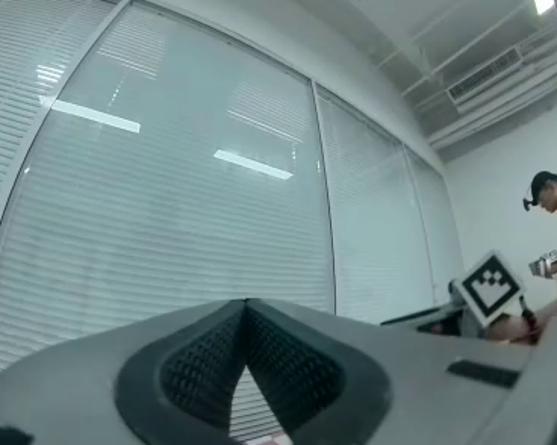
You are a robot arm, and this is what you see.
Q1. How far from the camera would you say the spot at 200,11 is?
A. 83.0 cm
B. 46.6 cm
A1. A

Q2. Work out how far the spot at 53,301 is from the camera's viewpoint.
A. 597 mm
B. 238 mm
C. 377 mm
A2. C

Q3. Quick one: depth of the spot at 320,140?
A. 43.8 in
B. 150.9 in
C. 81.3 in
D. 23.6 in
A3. A

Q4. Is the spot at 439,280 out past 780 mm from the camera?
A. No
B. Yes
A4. B

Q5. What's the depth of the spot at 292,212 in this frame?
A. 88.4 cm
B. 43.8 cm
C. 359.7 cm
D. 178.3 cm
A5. A

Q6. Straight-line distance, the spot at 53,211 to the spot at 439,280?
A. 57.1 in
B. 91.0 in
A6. B

